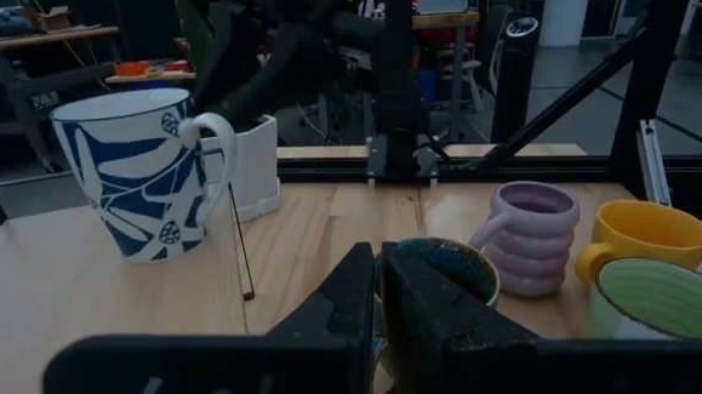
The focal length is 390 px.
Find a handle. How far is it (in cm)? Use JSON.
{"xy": [600, 251], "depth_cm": 35.8}
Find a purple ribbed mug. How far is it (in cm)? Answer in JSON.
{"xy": [525, 238], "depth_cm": 38.8}
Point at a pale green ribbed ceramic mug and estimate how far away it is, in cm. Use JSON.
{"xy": [656, 301], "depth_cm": 30.5}
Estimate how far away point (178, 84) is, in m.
2.78
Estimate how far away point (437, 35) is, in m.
2.99
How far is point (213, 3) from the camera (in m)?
0.30
